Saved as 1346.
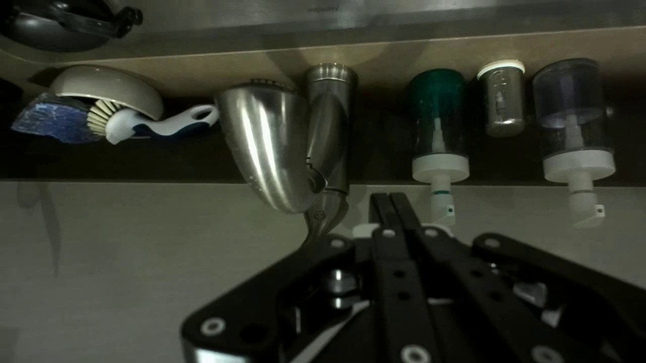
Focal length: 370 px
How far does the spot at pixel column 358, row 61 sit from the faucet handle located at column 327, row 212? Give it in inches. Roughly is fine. 7
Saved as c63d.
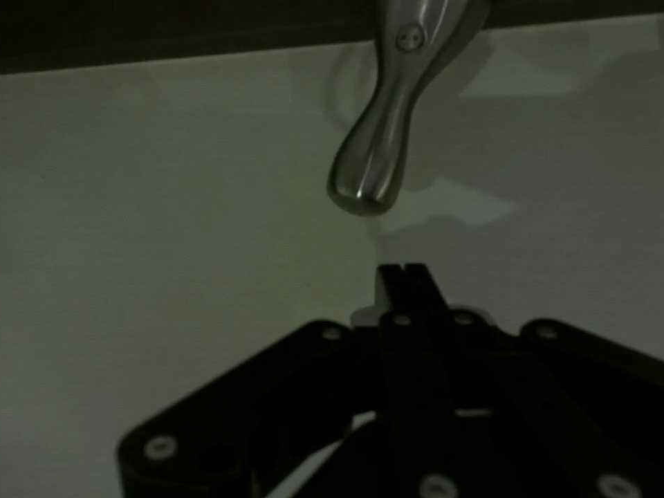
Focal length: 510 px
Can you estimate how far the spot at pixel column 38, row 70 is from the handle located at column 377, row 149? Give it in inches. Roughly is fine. 12
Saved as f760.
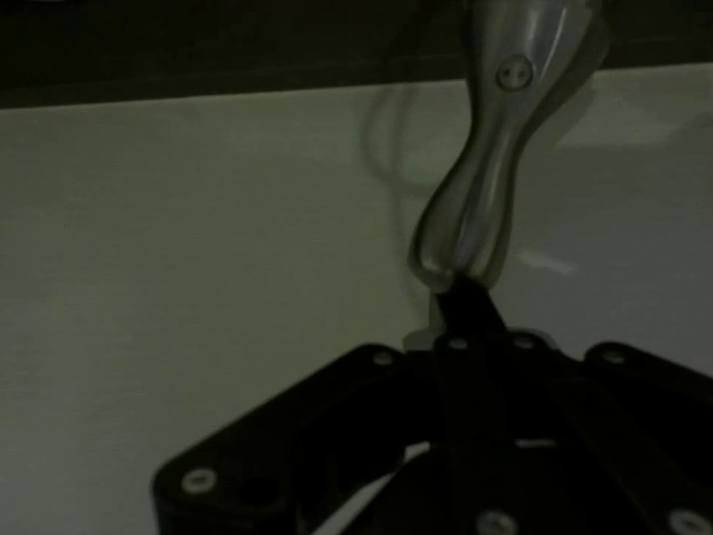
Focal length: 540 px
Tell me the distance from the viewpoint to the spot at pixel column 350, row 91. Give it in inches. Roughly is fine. 12
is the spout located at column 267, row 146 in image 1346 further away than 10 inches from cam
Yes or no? No
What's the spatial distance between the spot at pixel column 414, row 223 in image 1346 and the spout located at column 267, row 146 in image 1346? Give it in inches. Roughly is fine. 4
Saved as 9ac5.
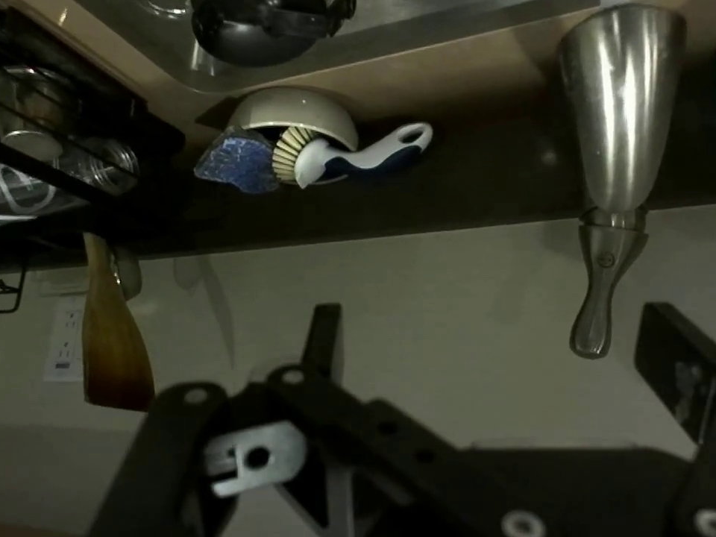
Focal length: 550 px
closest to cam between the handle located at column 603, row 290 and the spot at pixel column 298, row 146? handle located at column 603, row 290
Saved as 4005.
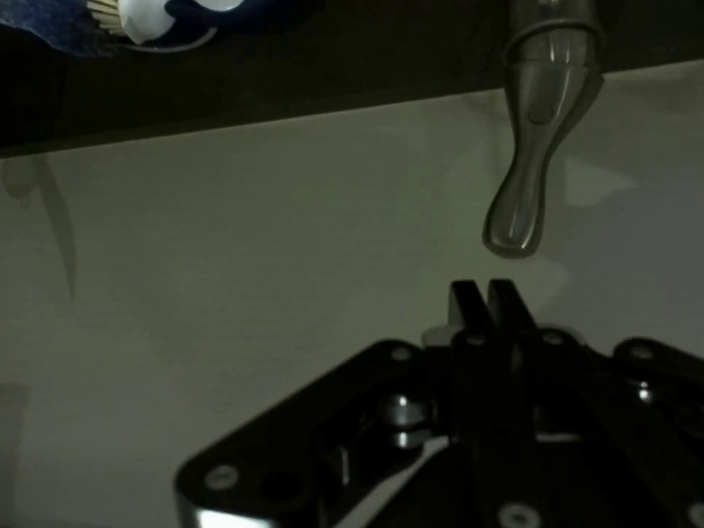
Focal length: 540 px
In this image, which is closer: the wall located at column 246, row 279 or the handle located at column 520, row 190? handle
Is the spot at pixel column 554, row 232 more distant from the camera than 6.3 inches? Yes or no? Yes
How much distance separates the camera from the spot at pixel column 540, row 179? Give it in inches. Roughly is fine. 10
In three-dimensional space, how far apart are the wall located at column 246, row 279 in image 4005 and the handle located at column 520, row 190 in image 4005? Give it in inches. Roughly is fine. 10
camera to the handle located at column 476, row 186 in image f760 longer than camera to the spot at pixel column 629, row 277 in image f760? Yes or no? No
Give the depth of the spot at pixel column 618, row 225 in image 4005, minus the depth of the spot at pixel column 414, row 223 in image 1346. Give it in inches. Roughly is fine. 8
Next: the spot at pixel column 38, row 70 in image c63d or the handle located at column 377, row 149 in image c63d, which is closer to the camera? handle located at column 377, row 149 in image c63d
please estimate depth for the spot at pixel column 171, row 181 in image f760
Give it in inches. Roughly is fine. 13
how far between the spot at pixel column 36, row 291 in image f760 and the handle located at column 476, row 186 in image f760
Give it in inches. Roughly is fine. 11
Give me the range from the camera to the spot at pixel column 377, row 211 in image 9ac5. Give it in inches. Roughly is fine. 23
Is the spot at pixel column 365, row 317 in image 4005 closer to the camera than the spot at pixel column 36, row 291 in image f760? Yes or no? No
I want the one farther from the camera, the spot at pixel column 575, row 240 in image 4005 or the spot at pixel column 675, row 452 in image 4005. spot at pixel column 575, row 240 in image 4005
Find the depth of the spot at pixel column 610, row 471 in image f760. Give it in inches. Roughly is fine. 3
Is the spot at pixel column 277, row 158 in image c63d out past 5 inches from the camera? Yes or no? Yes
